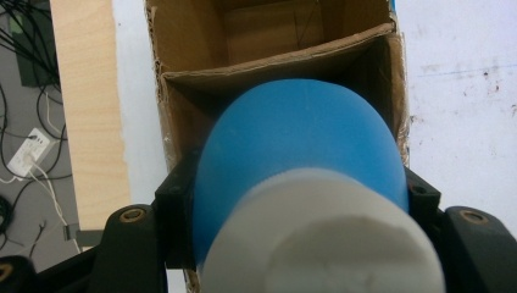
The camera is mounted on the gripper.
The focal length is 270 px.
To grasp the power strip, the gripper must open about 10 cm.
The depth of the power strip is 106 cm.
